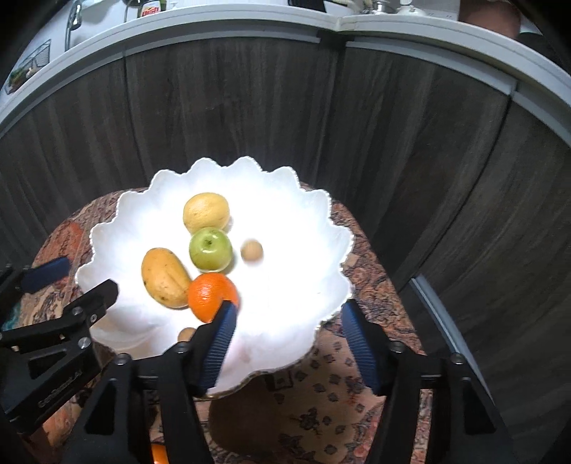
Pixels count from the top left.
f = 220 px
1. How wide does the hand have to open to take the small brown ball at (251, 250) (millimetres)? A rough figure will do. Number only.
25
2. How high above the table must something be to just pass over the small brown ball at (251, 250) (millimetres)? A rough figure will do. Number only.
24
